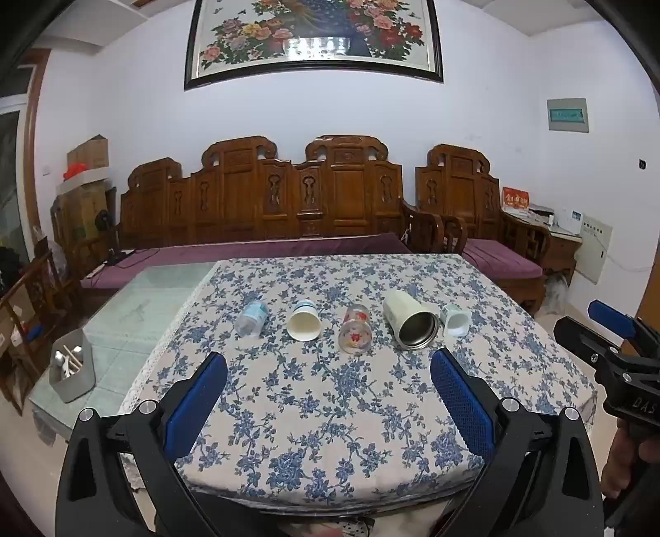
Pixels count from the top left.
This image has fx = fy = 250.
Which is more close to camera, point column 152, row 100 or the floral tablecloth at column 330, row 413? That would be the floral tablecloth at column 330, row 413.
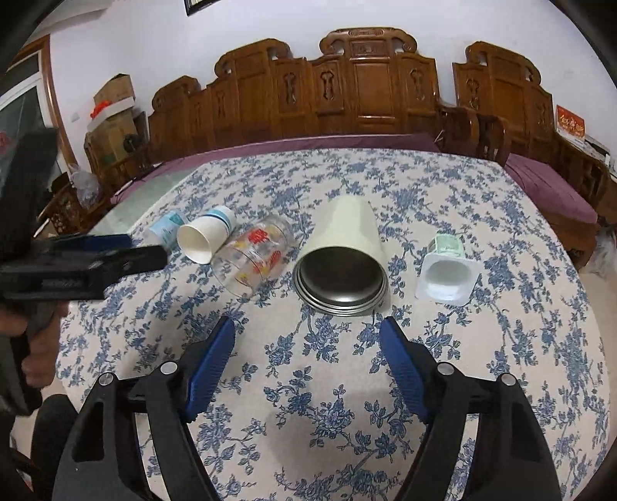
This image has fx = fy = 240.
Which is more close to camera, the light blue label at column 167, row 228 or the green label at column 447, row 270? That would be the green label.
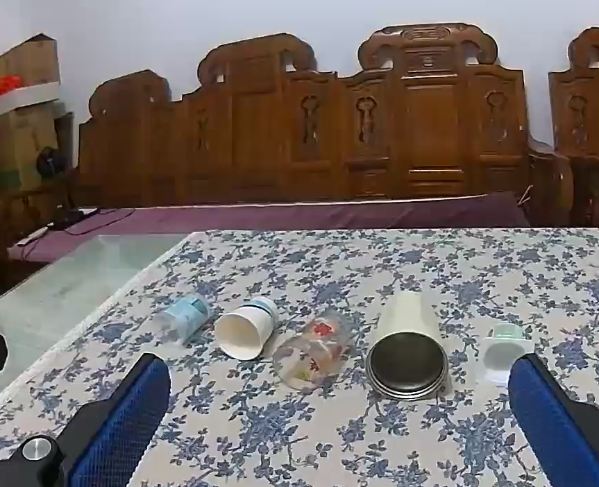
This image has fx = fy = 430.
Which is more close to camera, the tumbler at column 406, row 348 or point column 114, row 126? That would be the tumbler at column 406, row 348.
